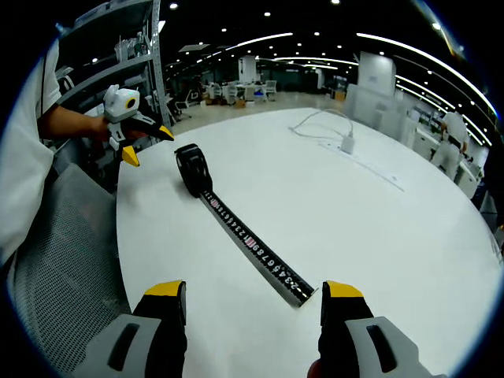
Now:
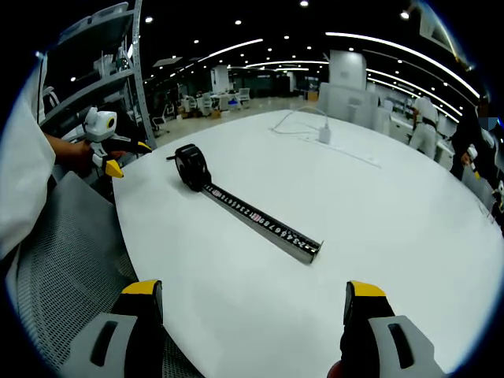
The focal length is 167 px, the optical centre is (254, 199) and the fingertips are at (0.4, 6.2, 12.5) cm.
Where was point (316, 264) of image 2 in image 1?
[306, 307]
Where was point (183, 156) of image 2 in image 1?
[182, 158]
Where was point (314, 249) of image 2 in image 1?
[307, 294]
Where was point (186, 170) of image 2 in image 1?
[186, 173]
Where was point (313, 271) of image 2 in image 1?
[299, 316]
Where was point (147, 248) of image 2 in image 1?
[137, 256]
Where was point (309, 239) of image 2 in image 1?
[303, 281]
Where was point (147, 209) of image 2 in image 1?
[144, 210]
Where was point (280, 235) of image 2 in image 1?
[272, 269]
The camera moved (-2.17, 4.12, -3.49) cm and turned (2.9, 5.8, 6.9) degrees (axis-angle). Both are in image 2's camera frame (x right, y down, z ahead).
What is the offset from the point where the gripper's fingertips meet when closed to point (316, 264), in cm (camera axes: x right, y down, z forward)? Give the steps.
Same point in image 1: (306, 307)
Lens distortion: too large to triangulate
Depth by eye ~ 18.7 cm
Right of the camera ~ 7.8 cm
Down from the camera ~ 8.0 cm
From the fingertips = (right, down, depth) - fingertips = (7.8, 8.0, 18.7) - (0.4, 6.2, 12.5) = (7.4, 1.8, 6.2) cm
Is that point where the fingertips would close? no
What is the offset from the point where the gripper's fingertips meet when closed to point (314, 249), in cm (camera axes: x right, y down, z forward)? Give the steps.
Same point in image 1: (307, 294)
Lens distortion: too large to triangulate
Depth by eye ~ 19.0 cm
Right of the camera ~ 7.5 cm
Down from the camera ~ 6.1 cm
From the fingertips = (right, down, depth) - fingertips = (7.5, 6.1, 19.0) - (0.4, 6.2, 12.5) = (7.1, -0.1, 6.5) cm
Is that point where the fingertips would close? no
